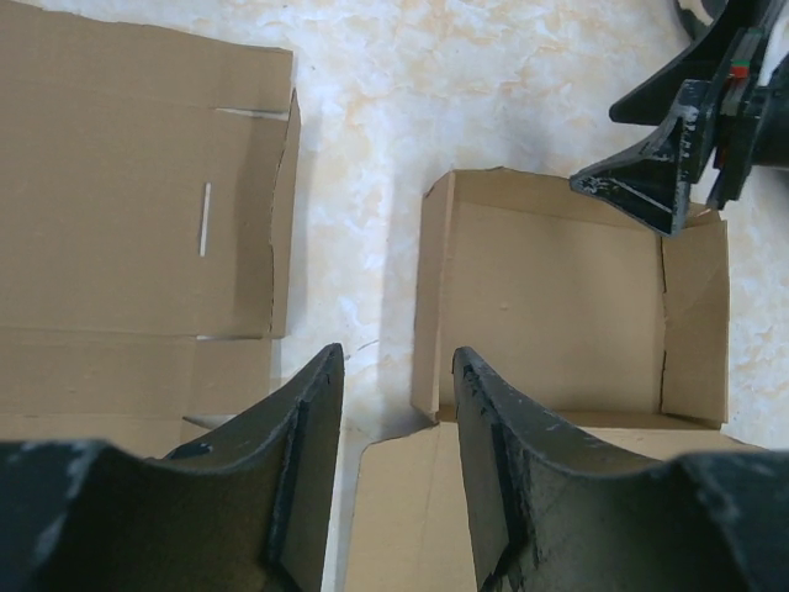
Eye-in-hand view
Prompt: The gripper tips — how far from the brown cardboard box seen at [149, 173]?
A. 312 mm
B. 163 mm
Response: A

